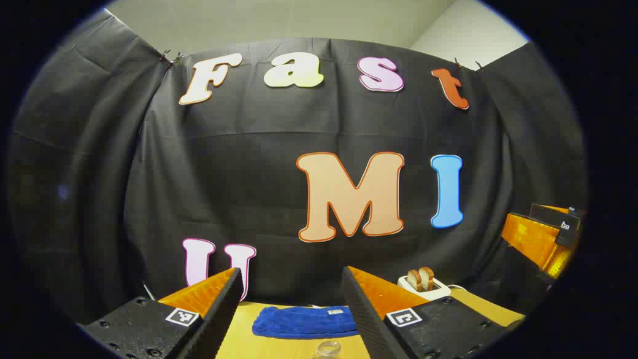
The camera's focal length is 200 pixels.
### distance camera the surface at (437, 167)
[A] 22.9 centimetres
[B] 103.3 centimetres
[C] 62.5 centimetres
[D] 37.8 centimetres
C

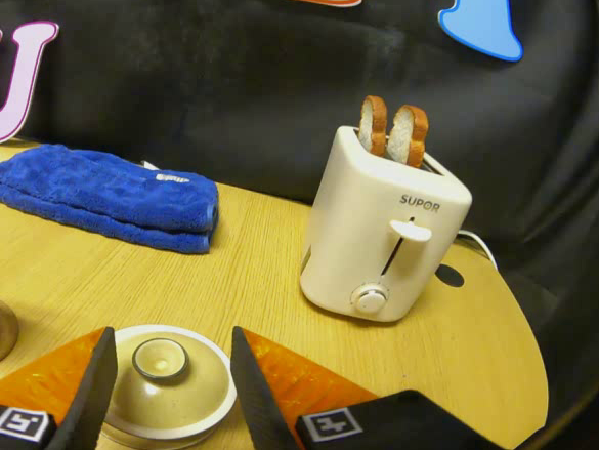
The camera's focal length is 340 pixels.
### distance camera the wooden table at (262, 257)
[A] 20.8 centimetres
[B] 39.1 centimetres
B

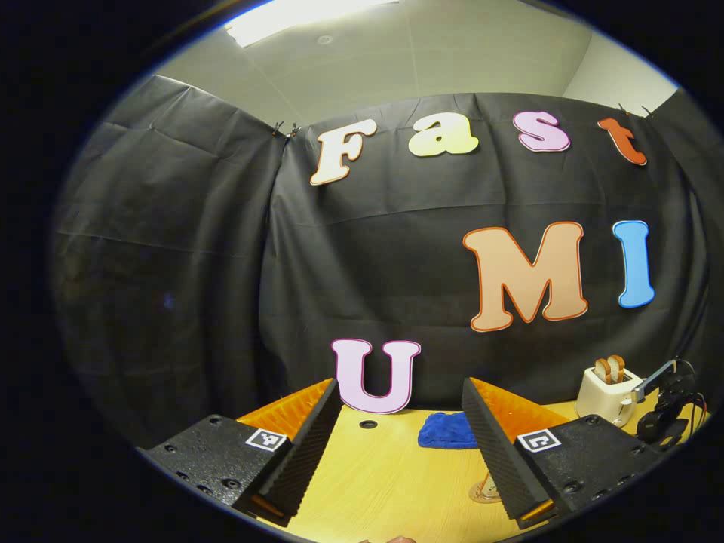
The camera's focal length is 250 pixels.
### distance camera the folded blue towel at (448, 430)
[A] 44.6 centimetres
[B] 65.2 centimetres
A

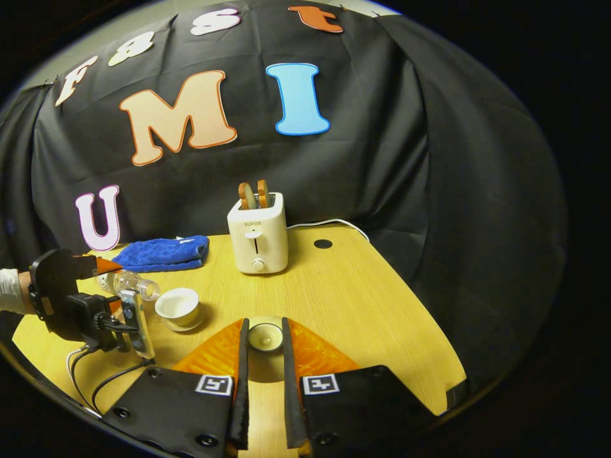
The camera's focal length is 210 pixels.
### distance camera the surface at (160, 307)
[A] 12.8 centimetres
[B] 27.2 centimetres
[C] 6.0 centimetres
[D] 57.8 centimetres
B

